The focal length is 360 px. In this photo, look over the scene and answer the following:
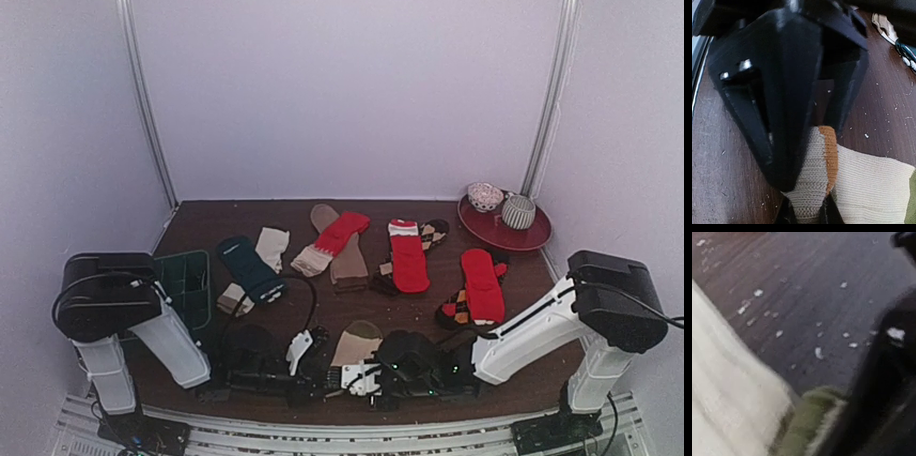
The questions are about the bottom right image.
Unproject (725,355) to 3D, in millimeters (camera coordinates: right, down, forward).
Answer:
(-32, 5, 145)

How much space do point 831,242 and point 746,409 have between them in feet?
0.556

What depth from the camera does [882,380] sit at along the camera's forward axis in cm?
11.6

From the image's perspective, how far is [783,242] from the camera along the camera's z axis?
0.238m

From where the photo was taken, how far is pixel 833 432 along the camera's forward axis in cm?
10.8

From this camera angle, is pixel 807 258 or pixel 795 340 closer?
pixel 795 340

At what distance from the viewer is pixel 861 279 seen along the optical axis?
245 millimetres

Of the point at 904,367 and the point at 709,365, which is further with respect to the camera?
the point at 709,365

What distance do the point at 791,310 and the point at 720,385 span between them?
0.230 feet

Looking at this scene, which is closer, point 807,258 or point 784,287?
point 784,287

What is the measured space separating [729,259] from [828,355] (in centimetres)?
8.0

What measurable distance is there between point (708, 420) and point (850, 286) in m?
0.141

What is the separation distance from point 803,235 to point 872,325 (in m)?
0.088

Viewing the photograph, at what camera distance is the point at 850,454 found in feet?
0.342

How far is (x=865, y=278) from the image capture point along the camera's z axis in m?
0.249

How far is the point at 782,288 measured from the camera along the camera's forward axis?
203 millimetres

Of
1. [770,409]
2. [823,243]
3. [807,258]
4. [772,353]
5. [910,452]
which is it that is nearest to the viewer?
[910,452]

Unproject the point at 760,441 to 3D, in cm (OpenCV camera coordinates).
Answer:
(-1.6, 3.5, 12.7)

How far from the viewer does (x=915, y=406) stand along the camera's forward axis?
79 millimetres

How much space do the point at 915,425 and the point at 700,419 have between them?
0.077 m

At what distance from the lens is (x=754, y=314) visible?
179 mm

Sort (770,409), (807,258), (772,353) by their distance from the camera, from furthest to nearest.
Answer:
(807,258), (772,353), (770,409)

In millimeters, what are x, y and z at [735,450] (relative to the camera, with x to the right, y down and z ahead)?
(-24, 37, 122)
